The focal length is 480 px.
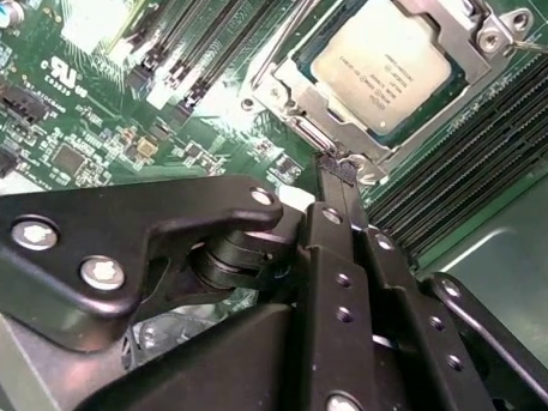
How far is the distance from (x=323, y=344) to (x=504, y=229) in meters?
0.166

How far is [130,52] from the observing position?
17.5 centimetres

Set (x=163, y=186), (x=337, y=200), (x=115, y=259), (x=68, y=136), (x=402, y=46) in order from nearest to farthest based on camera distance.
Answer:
(x=115, y=259) < (x=163, y=186) < (x=337, y=200) < (x=402, y=46) < (x=68, y=136)

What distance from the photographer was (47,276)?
69 mm

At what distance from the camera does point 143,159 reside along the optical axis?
0.214m

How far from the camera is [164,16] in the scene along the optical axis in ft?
0.588

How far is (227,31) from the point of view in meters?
0.181

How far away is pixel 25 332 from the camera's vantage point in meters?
0.072

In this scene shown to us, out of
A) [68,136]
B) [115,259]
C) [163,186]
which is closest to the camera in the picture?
[115,259]

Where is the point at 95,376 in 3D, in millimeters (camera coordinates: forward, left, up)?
(70, 26, -25)

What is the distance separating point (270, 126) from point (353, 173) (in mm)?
56

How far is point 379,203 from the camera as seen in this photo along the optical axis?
0.214 meters

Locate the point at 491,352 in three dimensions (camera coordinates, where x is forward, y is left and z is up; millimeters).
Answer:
(102, -48, -33)

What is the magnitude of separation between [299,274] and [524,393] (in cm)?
5.3

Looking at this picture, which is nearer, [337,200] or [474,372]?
[474,372]

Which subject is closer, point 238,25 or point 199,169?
point 238,25

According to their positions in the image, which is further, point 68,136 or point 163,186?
point 68,136

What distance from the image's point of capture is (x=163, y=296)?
0.357 feet

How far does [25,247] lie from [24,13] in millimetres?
151

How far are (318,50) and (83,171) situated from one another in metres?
0.119

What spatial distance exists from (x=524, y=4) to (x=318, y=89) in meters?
0.082

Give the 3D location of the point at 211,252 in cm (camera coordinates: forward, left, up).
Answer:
(11.2, 1.5, -1.1)

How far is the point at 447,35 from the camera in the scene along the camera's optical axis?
168 mm
